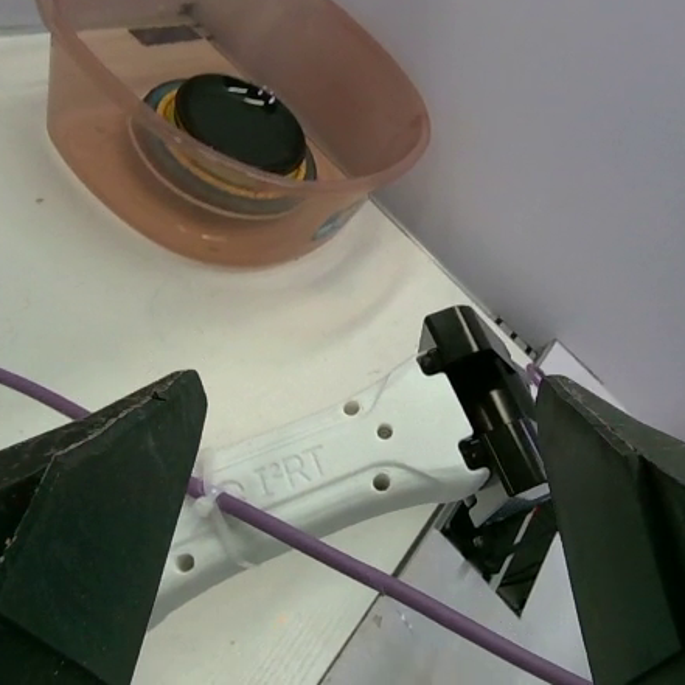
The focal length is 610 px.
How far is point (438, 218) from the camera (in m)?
0.882
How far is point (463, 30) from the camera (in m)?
0.753
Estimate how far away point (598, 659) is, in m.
0.106
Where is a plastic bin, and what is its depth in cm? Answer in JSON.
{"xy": [330, 75], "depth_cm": 83.3}
